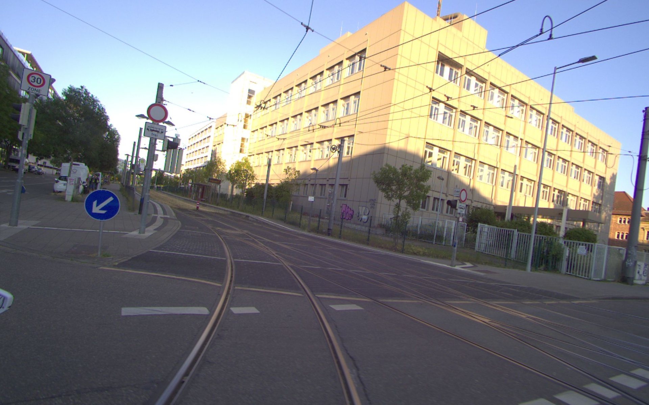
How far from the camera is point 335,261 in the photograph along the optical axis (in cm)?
1147

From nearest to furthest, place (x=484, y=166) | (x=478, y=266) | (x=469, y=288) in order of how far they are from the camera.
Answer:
1. (x=469, y=288)
2. (x=478, y=266)
3. (x=484, y=166)

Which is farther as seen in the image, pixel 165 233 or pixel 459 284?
pixel 165 233

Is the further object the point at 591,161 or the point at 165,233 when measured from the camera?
the point at 591,161

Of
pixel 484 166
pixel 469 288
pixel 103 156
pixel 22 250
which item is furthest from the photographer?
pixel 484 166

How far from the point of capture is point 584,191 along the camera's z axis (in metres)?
55.7

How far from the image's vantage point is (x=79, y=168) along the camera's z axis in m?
28.7

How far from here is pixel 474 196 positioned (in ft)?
129

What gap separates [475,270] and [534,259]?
817cm

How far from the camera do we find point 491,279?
1282cm

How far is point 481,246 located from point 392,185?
928cm

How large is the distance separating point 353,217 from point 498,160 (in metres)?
21.4

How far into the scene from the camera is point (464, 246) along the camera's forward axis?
27502mm

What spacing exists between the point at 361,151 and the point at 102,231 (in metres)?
27.2

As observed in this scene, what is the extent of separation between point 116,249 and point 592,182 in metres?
71.0

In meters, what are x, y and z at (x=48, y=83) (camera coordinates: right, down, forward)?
(-7.65, -3.39, 9.20)

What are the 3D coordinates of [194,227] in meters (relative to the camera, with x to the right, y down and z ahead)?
(-6.37, 0.74, 16.13)

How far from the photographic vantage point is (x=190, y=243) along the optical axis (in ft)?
34.8

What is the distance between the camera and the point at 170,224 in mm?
15535

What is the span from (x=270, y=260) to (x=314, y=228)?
16436 mm

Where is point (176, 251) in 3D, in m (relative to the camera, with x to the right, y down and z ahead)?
(-3.84, 1.00, 8.60)

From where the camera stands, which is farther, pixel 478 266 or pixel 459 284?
pixel 478 266

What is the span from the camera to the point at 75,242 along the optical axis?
814 cm
